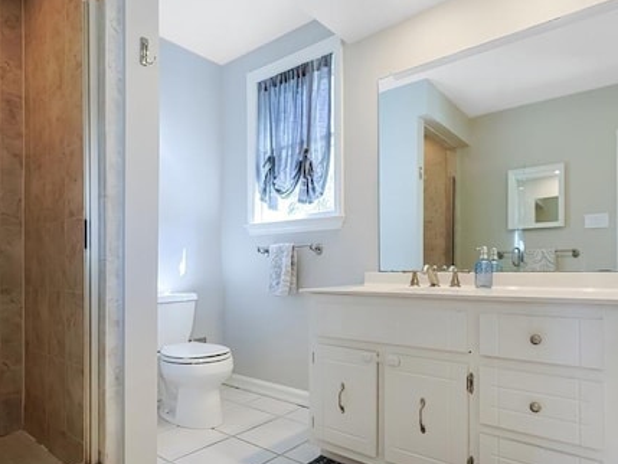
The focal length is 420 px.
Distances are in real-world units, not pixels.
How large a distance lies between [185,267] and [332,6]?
1.83m

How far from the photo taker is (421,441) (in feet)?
4.86

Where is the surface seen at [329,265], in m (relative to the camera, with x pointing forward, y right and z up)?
(2.50, 0.13, -0.21)

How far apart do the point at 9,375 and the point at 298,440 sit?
145 centimetres

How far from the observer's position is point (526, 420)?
126 centimetres

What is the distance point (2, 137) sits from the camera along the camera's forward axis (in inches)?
85.7

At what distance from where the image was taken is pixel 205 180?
3102mm

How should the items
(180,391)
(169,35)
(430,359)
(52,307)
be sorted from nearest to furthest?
(430,359)
(52,307)
(180,391)
(169,35)

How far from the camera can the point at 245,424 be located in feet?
7.48

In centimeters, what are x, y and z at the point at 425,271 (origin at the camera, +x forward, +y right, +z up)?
(204, 59, -20)

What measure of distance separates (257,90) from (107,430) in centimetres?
232

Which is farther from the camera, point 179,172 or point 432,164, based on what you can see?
point 179,172

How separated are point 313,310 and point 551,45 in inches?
59.3

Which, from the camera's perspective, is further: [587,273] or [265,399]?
[265,399]

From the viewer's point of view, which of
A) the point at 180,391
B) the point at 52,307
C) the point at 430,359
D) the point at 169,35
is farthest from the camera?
the point at 169,35

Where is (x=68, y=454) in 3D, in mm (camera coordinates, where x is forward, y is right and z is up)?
(1702, -952, -892)

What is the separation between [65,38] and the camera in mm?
1850

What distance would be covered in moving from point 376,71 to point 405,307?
134 centimetres

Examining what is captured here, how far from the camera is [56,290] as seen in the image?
1.85 metres

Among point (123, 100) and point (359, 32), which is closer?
point (123, 100)

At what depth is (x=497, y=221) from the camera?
72.9 inches

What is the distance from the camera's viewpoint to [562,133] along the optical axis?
5.60 feet

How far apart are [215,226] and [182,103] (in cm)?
87
